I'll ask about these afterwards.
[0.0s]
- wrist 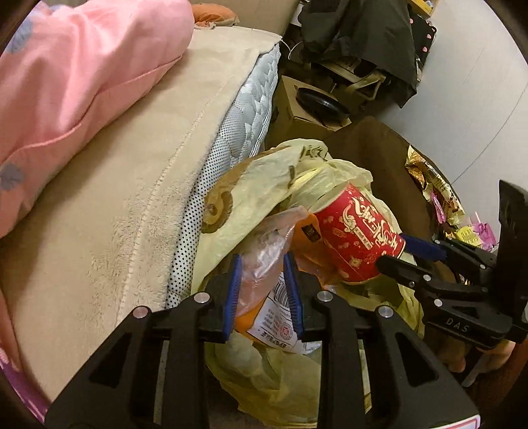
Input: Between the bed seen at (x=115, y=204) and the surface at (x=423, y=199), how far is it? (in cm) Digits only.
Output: 38.2
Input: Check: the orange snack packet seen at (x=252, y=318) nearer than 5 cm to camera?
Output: nope
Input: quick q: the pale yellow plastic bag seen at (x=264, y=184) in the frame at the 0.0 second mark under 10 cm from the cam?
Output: nope
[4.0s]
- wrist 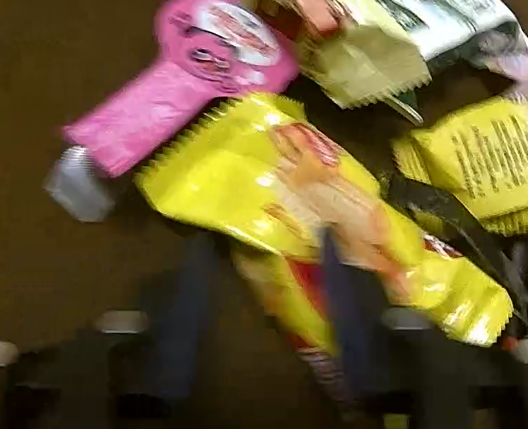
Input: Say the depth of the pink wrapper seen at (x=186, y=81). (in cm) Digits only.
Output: 13.2
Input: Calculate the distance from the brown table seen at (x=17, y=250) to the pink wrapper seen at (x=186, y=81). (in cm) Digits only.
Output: 7.5
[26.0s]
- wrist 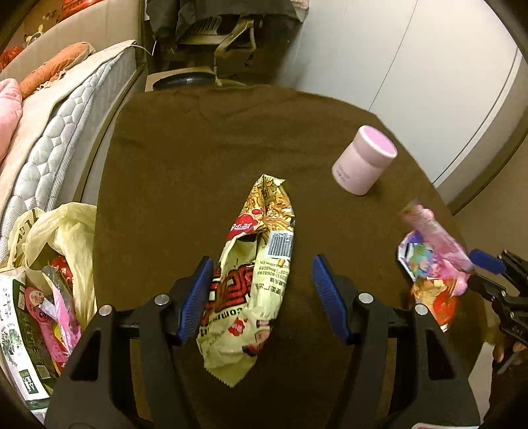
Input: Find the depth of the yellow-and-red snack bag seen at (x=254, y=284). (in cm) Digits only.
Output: 11.5
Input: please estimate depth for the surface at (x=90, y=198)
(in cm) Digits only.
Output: 39.1
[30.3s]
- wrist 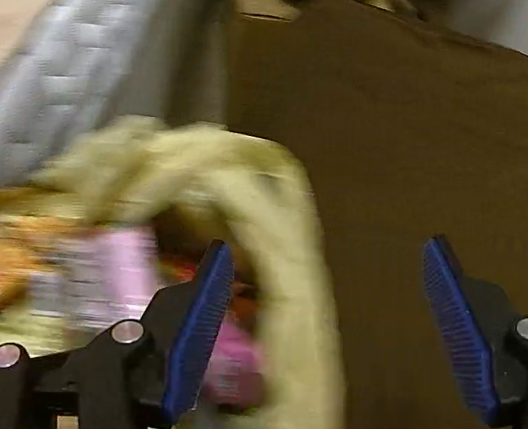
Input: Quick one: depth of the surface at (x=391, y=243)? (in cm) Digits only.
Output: 23.5
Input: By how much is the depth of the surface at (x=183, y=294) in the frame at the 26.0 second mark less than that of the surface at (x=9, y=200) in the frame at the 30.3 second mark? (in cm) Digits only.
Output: 13.5
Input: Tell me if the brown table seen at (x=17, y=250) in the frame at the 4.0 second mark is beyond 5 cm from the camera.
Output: yep
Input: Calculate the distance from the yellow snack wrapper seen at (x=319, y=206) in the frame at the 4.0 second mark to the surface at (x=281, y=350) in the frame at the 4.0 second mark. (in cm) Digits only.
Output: 4.6
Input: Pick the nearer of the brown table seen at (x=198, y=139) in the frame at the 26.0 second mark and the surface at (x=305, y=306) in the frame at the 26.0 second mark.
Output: surface at (x=305, y=306) in the frame at the 26.0 second mark
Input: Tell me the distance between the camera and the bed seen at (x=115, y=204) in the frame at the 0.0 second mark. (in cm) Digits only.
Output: 10.6
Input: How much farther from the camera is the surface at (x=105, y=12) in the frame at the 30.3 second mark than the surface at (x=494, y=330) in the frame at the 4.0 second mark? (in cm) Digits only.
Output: 23.1
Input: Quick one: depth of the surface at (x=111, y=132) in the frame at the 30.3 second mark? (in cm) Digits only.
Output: 23.1
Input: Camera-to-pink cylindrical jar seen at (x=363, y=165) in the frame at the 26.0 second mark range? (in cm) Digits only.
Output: 18.9
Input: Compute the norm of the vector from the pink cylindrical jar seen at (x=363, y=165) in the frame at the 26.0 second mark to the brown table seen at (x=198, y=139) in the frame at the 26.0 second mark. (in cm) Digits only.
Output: 17.9
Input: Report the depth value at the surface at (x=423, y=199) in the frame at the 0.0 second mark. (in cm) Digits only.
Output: 24.8
